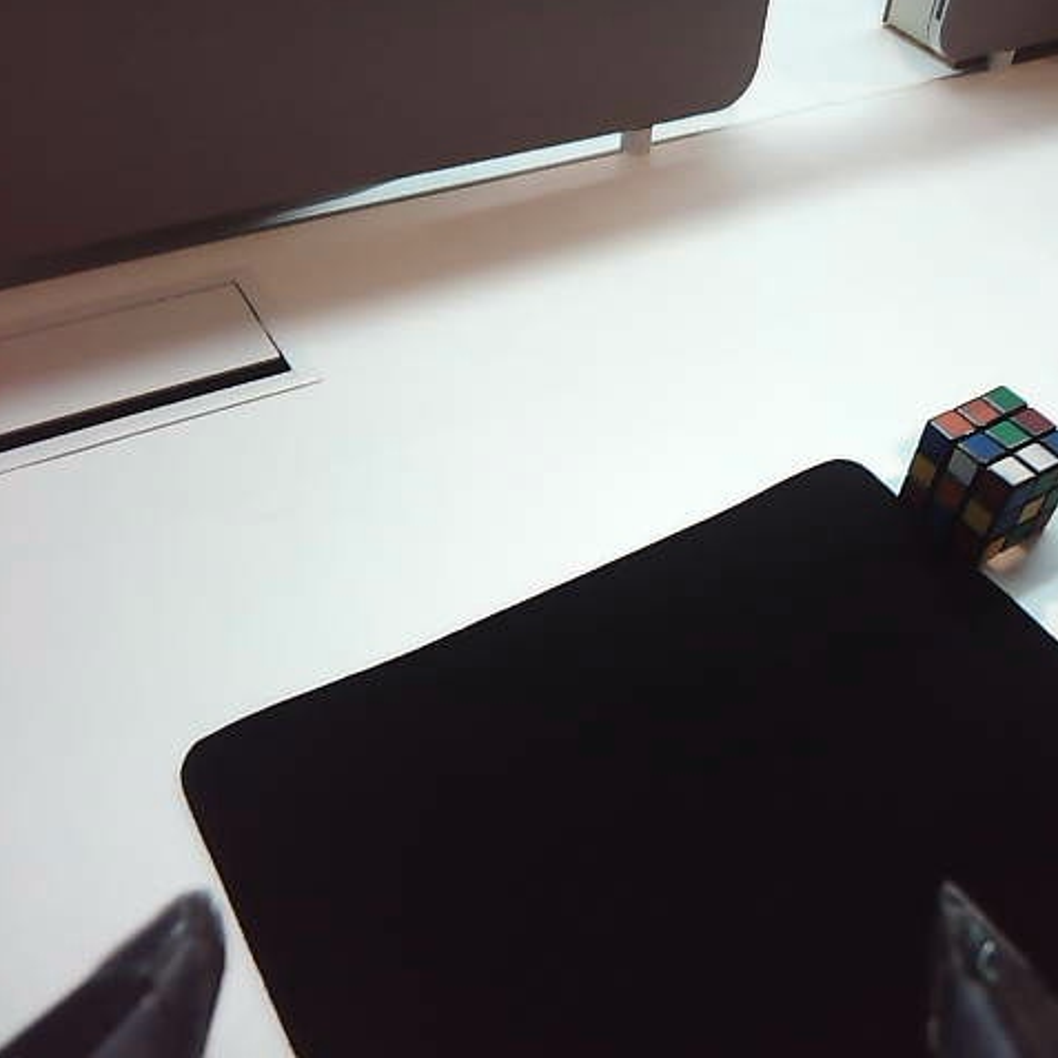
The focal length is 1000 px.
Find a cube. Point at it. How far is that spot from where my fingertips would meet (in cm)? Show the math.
Where the fingertips would meet: pixel (570, 932), depth ≈ 9.5 cm
Cube: pixel (992, 469), depth ≈ 48.4 cm
Forward = object depth − fingertip depth = 48.4 − 9.5 = 38.9 cm
Right of the fingertips ≈ 16.5 cm
Down from the fingertips ≈ -6.6 cm
Distance = √(forward² + right² + down²) = √(38.9² + 16.5² + (-6.6)²) = 42.8 cm
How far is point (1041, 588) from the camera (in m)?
0.51
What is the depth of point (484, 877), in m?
0.38
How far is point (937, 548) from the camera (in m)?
0.52
